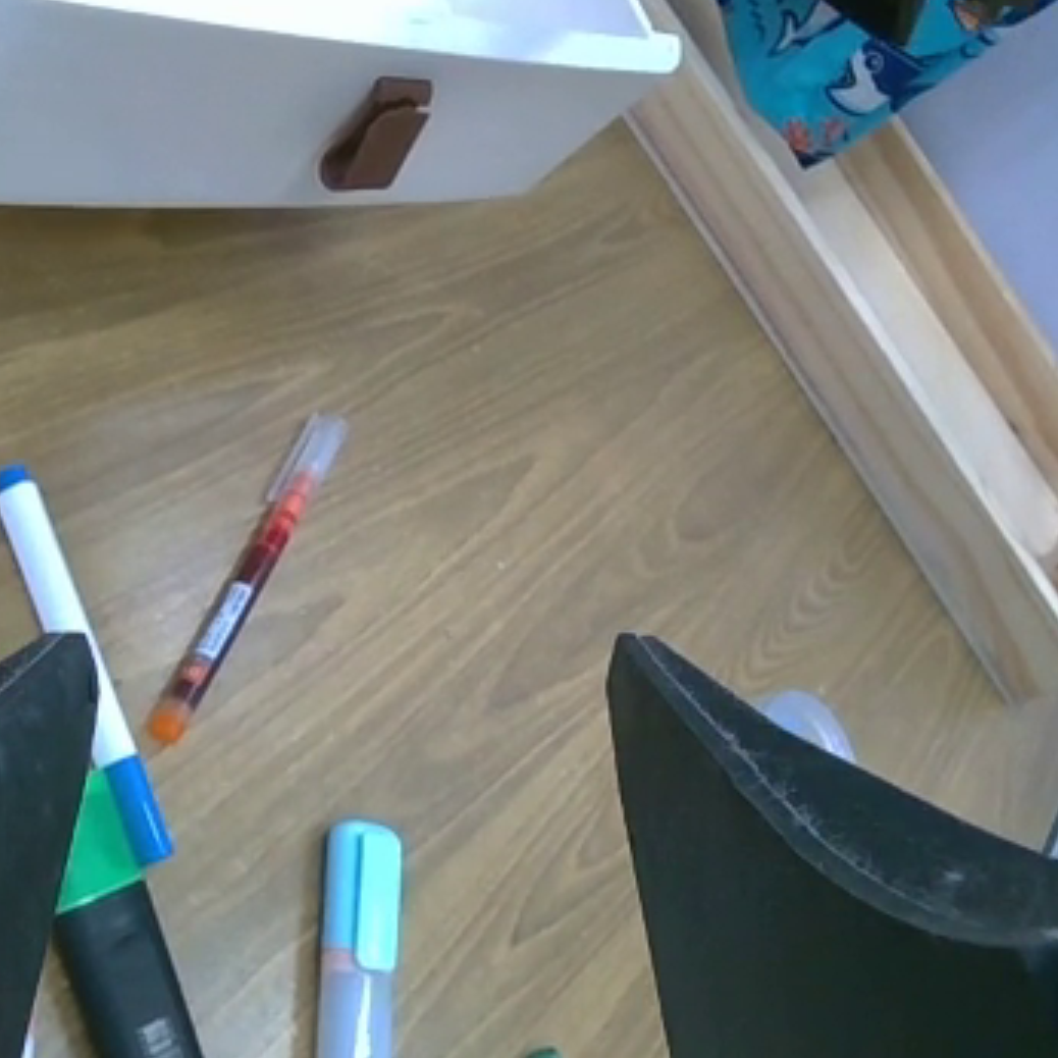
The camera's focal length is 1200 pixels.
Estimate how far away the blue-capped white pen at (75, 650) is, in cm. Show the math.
Real size ≈ 12.2 cm
Endpoints: (6, 469), (155, 860)
Apparent size = √((155 - 6)² + (860 - 469)²) = 418 px
Distance = focal length · real size / apparent size = 1200 · 12.2 / 418 = 35.0 cm
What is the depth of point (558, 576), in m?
0.50
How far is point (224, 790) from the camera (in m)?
0.37
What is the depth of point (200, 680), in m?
0.37
